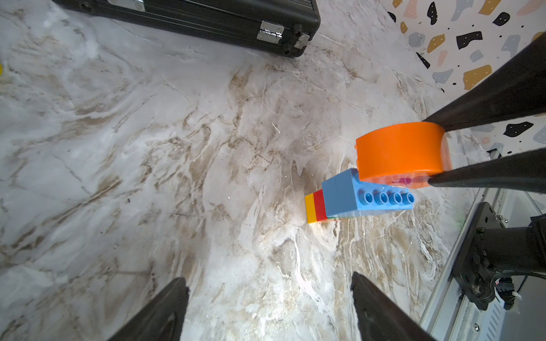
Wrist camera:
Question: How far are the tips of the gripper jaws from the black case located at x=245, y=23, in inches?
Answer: 10.7 in

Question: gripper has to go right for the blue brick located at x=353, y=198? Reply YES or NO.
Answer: YES

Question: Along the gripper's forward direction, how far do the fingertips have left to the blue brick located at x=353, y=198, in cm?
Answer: 6.2 cm

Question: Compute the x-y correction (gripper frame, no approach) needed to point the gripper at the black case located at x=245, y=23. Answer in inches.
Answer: left: 1.2 in and up: 5.5 in

